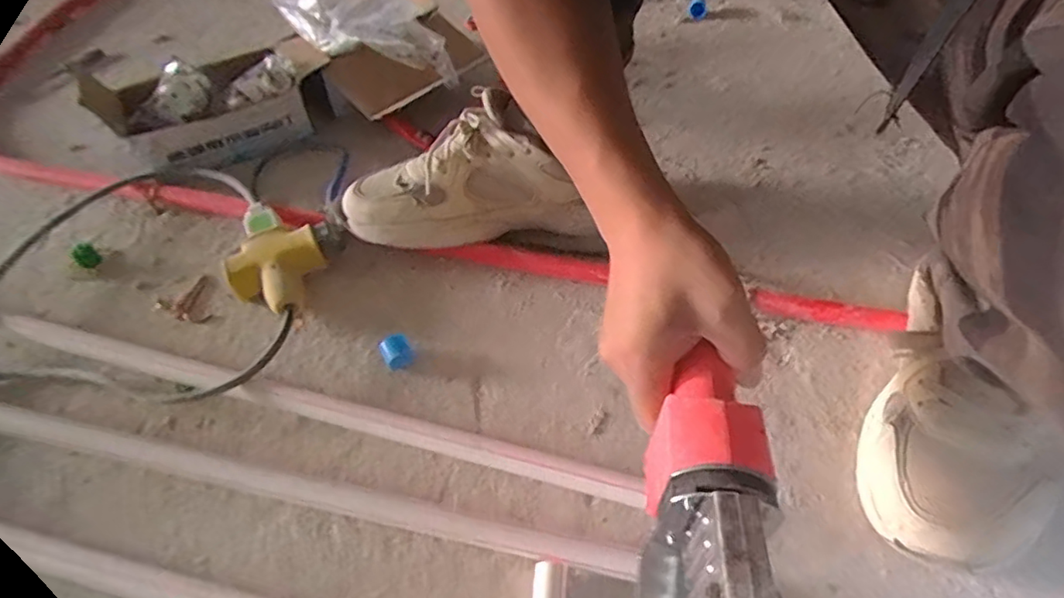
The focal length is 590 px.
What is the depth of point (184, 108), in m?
0.625
